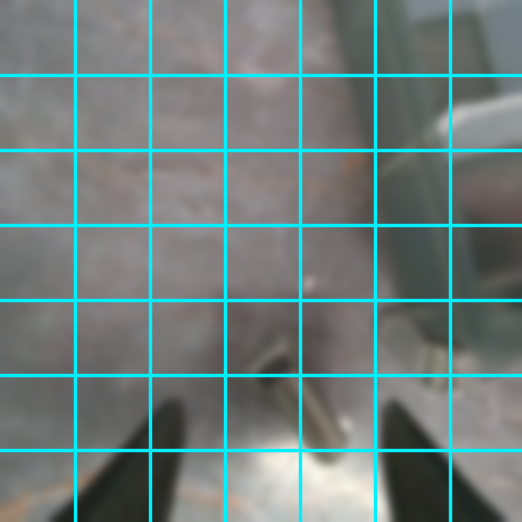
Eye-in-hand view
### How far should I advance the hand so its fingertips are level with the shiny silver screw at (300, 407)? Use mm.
12 millimeters

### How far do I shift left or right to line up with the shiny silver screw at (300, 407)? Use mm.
9 millimeters right

